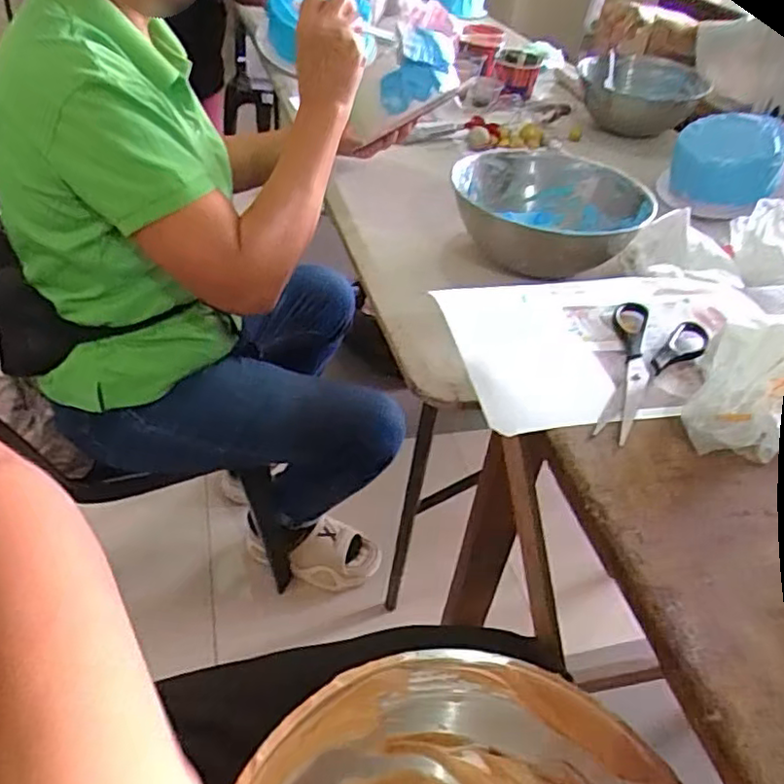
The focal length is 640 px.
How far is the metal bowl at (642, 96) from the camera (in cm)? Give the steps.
Opposite edges: (582, 91), (709, 91)
True size parallel to the image plane ≈ 23.7 cm
Size in the image = 709 - 582 = 127 px
Depth = focal length · true size / size in the image = 640 · 23.7 / 127 = 119.4 cm
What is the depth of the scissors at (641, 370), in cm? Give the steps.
Opposite edges: (639, 303), (593, 436)
True size parallel to the image plane ≈ 10.0 cm
Size in the image = √((639 - 593)² + (436 - 303)²) = 141 px
Depth = focal length · true size / size in the image = 640 · 10.0 / 141 = 45.4 cm
